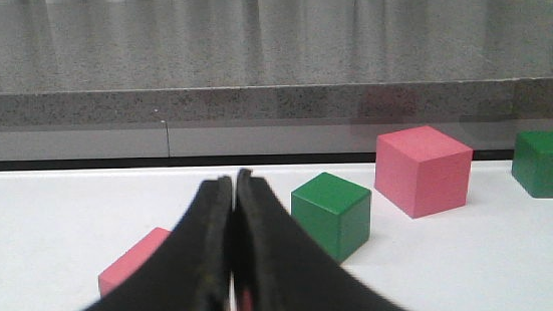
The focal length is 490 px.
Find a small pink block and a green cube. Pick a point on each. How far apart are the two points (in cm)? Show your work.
Small pink block: pixel (423, 171), depth ≈ 44.1 cm
Green cube: pixel (330, 206), depth ≈ 39.6 cm
Gap in the image plane ≈ 9.3 cm
Depth gap = 44.1 - 39.6 = 4.5 cm
Distance = √(gap in the image plane² + depth gap²) = √(9.3² + 4.5²) = 10.3 cm
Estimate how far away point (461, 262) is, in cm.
39.9
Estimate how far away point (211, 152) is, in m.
0.572
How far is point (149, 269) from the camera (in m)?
0.074
